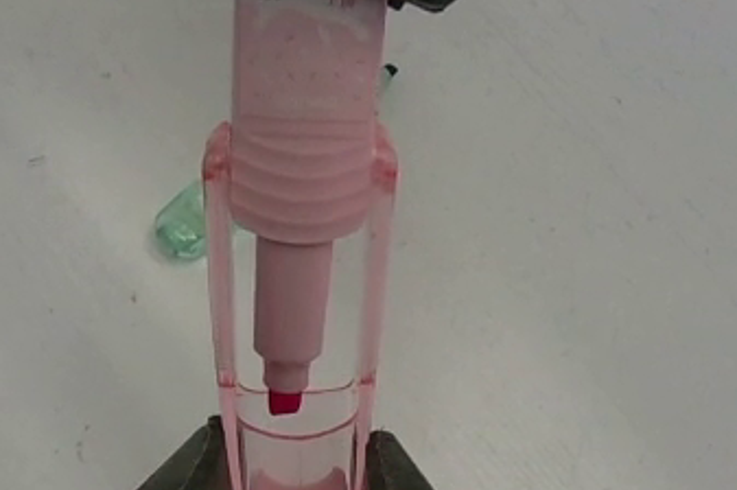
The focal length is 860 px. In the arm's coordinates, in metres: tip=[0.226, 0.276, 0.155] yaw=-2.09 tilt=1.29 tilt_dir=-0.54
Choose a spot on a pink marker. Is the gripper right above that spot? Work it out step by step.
Pink marker: pixel (300, 167)
Going straight down, the gripper lands at: (296, 451)
Offset right in the picture: about -0.003 m
Offset up in the picture: about 0.026 m
Picture right, in the arm's axes = (cos(yaw), sin(yaw)) = (cos(-2.09), sin(-2.09)) = (-0.496, -0.868)
Picture up, in the arm's axes = (-sin(yaw), cos(yaw)) = (0.868, -0.496)
Move = offset right * picture right + offset up * picture up = -0.003 * (-0.496, -0.868) + 0.026 * (0.868, -0.496) = (0.024, -0.010) m
Target = tip + move = (0.226, 0.276) + (0.024, -0.010) = (0.250, 0.266) m
Length of the move = sqrt(0.024^2 + (-0.010)^2) = 0.026 m
Lined up (within 0.02 m)? 0.026 >= 0.02, so no
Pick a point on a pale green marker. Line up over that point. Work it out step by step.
Pale green marker: pixel (180, 228)
Going straight down, the gripper lands at: (296, 451)
Offset right in the picture: about -0.038 m
Offset up in the picture: about 0.117 m
Picture right, in the arm's axes = (cos(yaw), sin(yaw)) = (cos(-2.09), sin(-2.09)) = (-0.496, -0.868)
Picture up, in the arm's axes = (-sin(yaw), cos(yaw)) = (0.868, -0.496)
Move = offset right * picture right + offset up * picture up = -0.038 * (-0.496, -0.868) + 0.117 * (0.868, -0.496) = (0.120, -0.025) m
Target = tip + move = (0.226, 0.276) + (0.120, -0.025) = (0.346, 0.251) m
Length of the move = sqrt(0.120^2 + (-0.025)^2) = 0.123 m
Lined up already (within 0.02 m)? 0.123 >= 0.02, so no
